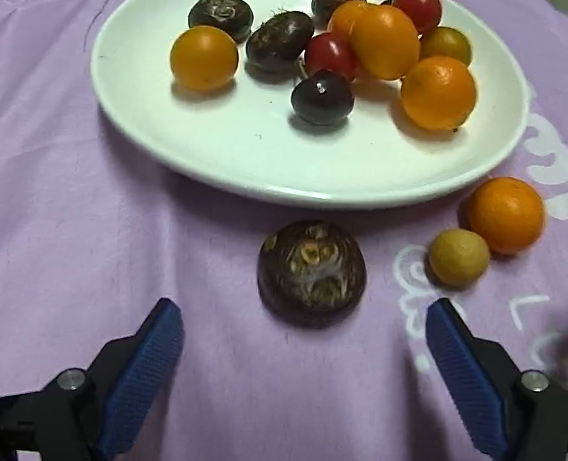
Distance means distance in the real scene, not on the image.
distance pixel <177, 382> to pixel <340, 119>	0.14 metres
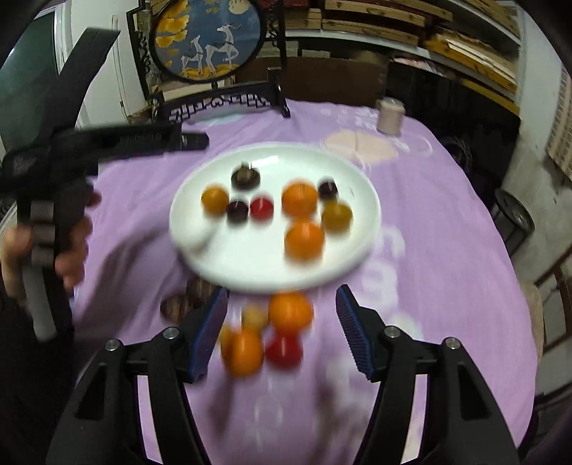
distance pixel <133, 371> to pixel <190, 321>	0.04 metres
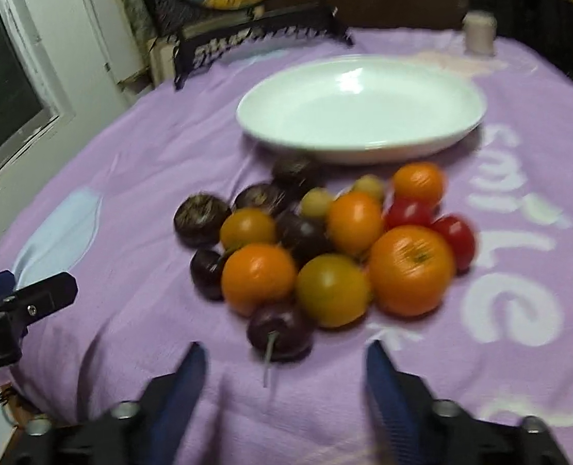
distance pixel <497, 164> to pixel <79, 282>	0.37 metres
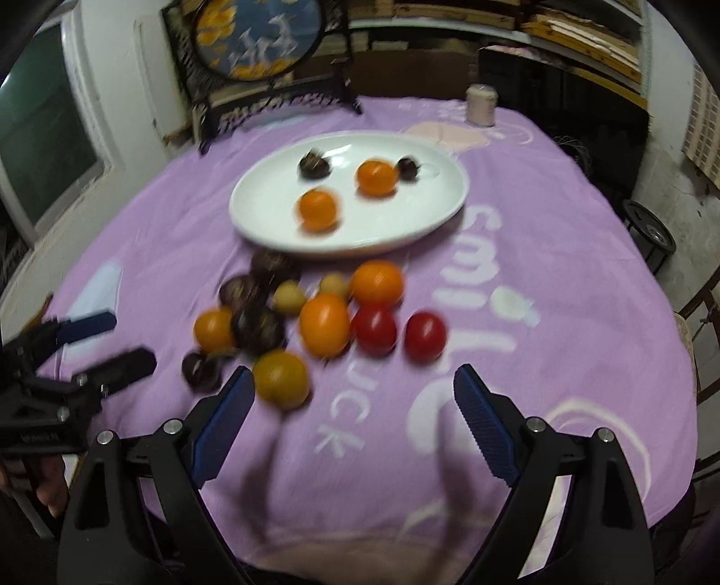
distance pixel <364, 353> to pixel <423, 80>	1.27 metres
